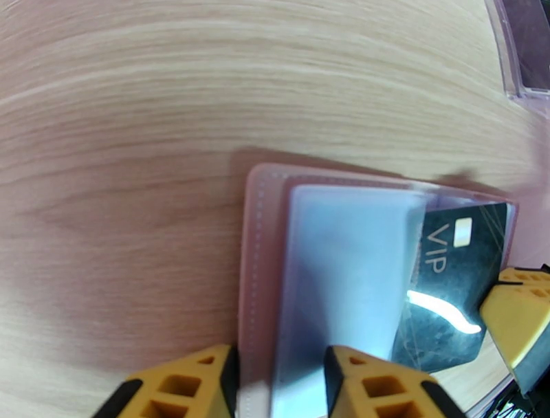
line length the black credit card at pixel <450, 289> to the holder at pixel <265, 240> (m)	0.08
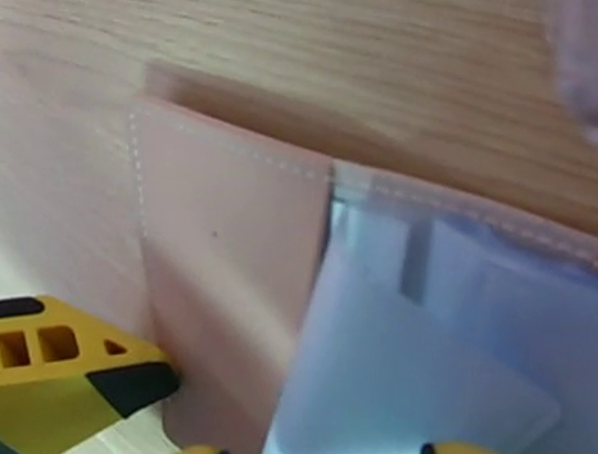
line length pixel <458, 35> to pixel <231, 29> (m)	0.05
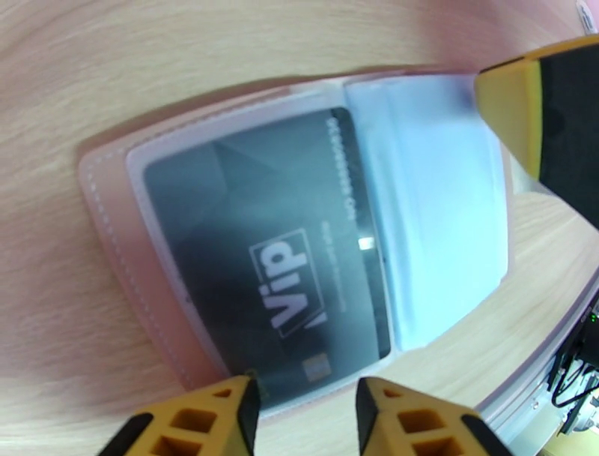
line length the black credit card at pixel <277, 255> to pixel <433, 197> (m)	0.06
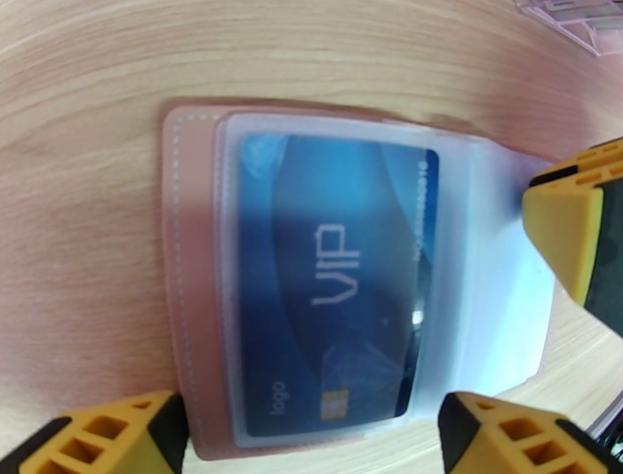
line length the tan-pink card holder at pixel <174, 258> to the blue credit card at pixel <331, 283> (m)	0.04
